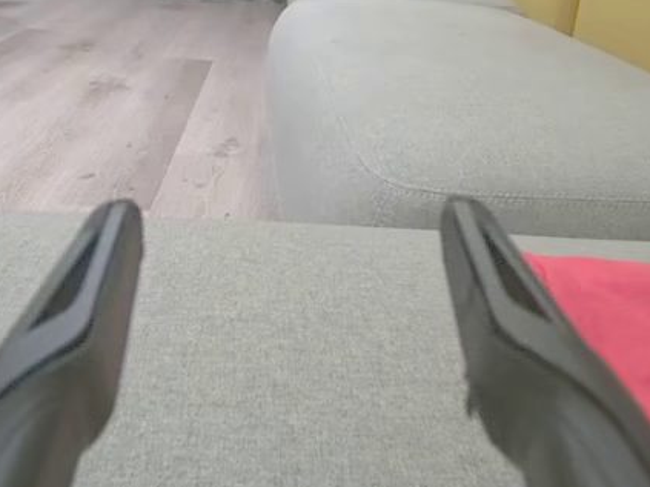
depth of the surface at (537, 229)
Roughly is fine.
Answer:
Around 67 cm
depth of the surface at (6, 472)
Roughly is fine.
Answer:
Around 7 cm
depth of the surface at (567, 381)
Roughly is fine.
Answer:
Around 8 cm
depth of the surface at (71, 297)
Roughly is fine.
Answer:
Around 9 cm
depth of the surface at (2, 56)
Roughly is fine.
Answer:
Around 217 cm
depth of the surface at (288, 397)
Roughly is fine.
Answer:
Around 30 cm
